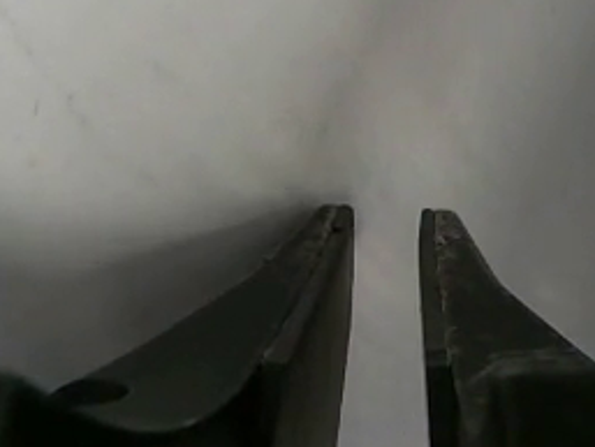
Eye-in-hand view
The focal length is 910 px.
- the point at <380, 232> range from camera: 0.166 m.
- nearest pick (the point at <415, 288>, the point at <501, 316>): The point at <501, 316>.
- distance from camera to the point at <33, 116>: 0.101 m.
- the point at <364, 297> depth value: 0.170 m.
